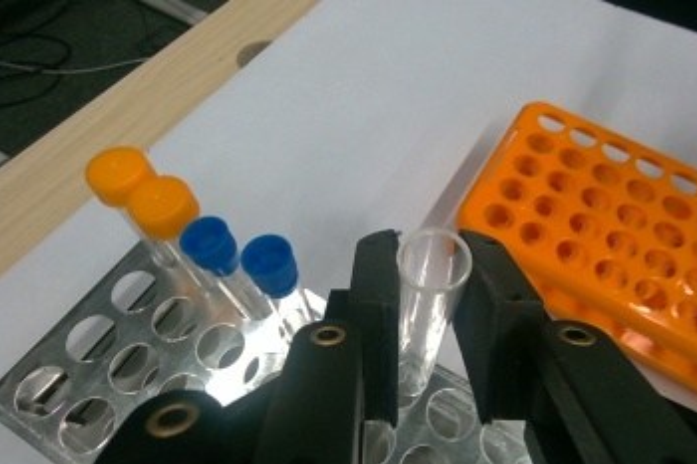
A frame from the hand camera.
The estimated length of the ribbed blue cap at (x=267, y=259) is 21 mm.
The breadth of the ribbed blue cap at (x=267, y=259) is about 14 mm.
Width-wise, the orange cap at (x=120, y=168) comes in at 20 mm.
